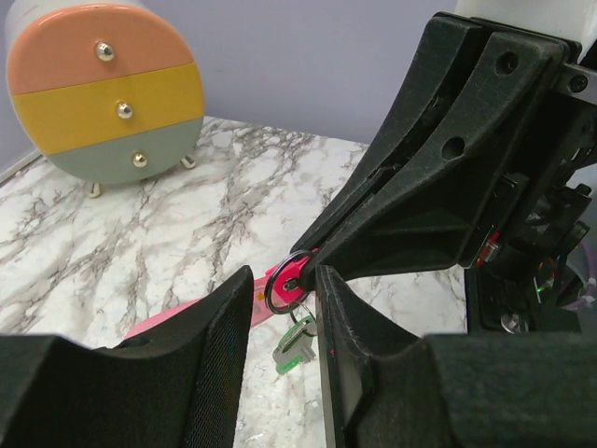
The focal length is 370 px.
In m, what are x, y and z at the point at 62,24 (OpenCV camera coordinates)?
(-0.265, -0.226, 0.400)

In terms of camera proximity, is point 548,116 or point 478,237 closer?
point 548,116

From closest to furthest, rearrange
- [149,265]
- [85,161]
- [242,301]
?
[242,301] < [149,265] < [85,161]

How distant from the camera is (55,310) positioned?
41.8 centimetres

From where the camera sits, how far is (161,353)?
0.06m

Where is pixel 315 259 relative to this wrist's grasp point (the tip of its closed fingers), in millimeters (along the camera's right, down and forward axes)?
(13, -6, 1)

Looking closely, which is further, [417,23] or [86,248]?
[417,23]

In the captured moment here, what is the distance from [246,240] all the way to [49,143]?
28.0cm

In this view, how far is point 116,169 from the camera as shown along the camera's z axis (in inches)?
20.93

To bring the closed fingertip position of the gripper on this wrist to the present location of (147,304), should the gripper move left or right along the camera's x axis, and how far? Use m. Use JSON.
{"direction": "left", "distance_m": 0.175}

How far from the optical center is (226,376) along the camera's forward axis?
0.09 meters

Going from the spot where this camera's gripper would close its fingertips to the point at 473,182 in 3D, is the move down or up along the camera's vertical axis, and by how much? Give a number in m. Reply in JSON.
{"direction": "up", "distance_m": 0.039}

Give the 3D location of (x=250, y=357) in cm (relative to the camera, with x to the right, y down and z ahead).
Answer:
(-5.5, 13.7, 38.8)

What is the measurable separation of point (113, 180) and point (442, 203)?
511 mm

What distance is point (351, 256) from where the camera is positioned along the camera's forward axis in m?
0.16

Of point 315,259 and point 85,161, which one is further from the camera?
point 85,161

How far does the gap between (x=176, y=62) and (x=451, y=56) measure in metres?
0.44

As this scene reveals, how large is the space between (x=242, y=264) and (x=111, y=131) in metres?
0.26

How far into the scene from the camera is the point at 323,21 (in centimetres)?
61.2

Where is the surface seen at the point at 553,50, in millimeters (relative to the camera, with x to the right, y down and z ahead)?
(85, -60, 122)

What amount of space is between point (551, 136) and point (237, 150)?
1.864 feet

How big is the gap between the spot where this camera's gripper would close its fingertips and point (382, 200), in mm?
50

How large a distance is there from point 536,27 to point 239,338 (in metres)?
0.15

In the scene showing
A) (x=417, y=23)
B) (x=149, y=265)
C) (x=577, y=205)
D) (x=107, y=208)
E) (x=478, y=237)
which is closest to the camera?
(x=478, y=237)

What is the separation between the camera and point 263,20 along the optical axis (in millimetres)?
635

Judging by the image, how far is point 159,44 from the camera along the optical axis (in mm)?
463

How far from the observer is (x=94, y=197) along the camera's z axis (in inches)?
21.97
